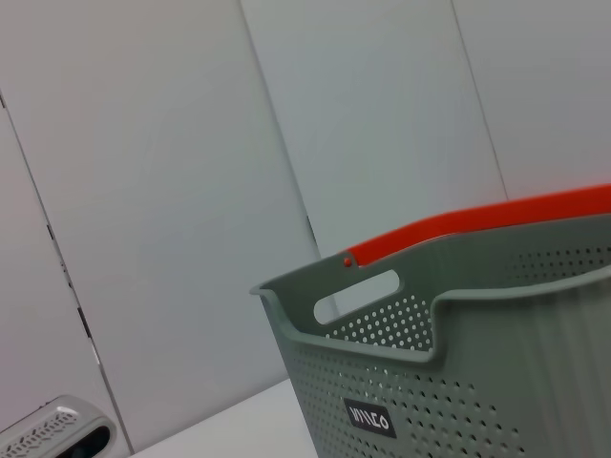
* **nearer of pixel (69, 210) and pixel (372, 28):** pixel (372, 28)
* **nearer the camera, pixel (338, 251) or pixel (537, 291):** pixel (537, 291)
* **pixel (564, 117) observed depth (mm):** 520
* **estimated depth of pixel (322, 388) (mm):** 461
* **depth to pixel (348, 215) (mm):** 852
